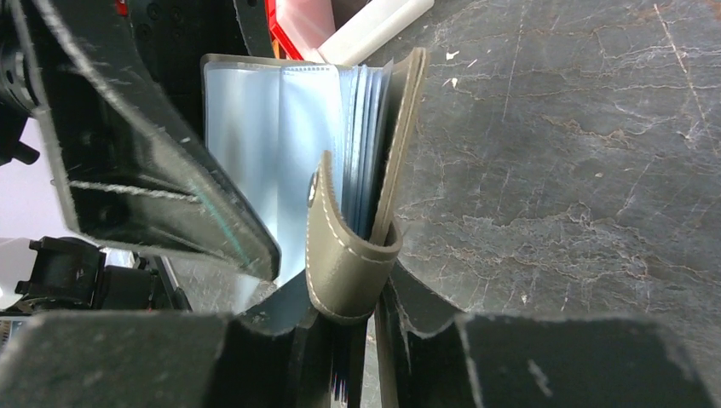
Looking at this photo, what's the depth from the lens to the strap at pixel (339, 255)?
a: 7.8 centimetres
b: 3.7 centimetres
a
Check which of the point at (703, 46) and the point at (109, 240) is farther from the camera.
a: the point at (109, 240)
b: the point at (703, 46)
b
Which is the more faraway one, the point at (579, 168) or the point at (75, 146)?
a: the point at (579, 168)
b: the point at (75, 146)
a
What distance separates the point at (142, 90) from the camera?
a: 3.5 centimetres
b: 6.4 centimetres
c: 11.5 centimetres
c
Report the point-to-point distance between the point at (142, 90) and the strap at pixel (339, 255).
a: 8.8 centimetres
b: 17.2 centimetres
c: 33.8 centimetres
a
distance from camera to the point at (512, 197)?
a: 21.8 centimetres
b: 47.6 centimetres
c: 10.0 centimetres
a
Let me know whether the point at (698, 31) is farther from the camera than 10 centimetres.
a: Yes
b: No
a
